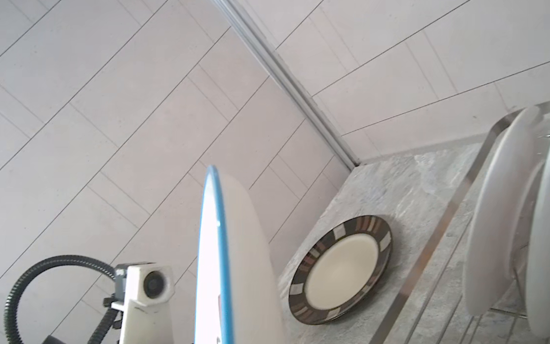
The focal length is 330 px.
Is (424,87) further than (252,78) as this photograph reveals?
No

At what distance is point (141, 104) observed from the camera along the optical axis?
2.451 ft

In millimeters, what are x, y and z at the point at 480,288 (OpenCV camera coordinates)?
(170, 91, 265)

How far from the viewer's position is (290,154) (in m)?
0.876

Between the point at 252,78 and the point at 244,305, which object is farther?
the point at 252,78

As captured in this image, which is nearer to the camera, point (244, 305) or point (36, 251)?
point (244, 305)

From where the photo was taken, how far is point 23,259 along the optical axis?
61.9 centimetres

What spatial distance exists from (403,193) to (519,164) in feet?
1.240

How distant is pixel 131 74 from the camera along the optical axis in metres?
0.747

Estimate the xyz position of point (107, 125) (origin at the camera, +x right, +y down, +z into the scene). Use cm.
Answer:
(-34.8, -8.2, 71.6)

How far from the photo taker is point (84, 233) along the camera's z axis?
2.189 feet

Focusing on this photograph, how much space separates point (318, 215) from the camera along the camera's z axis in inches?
35.15

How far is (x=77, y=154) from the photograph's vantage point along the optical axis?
0.685 m

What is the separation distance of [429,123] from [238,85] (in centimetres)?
43.4

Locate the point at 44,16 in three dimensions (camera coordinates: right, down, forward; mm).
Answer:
(-442, -270, 698)

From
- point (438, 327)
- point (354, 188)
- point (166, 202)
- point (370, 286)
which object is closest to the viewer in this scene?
point (438, 327)

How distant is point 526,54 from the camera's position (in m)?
0.504

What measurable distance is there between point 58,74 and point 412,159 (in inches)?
28.44

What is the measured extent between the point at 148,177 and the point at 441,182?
0.582 m

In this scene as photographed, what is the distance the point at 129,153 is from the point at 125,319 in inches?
20.94

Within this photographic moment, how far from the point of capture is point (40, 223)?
0.640 meters

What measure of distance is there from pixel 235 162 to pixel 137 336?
0.582 meters

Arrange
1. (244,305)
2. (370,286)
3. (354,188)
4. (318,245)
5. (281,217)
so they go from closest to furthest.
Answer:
(244,305)
(370,286)
(318,245)
(354,188)
(281,217)
